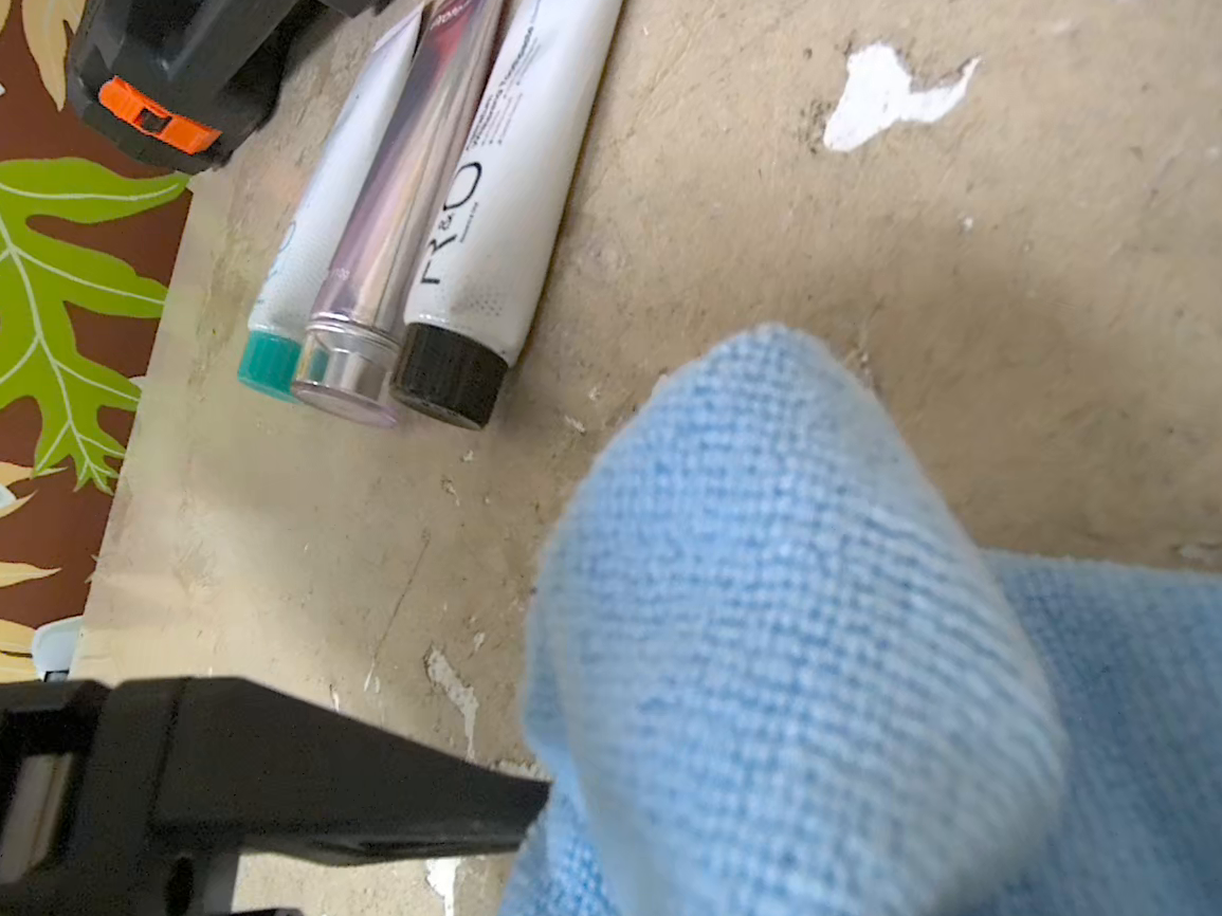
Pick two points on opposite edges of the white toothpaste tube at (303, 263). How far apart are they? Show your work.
Actual size: about 15.8 cm
Edges: (260, 390), (383, 35)
Size in the image = sqrt((383 - 260)^2 + (390 - 35)^2) = 376 px
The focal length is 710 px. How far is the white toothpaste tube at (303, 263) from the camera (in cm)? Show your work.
Depth = focal length * actual size / size in the image = 710 * 15.8 / 376 = 29.8 cm
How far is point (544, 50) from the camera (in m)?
0.198
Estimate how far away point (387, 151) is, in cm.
25.0
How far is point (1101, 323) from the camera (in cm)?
11.0
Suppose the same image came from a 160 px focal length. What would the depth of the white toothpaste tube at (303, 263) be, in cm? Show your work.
Depth = focal length * actual size / size in the image = 160 * 15.8 / 376 = 6.7 cm
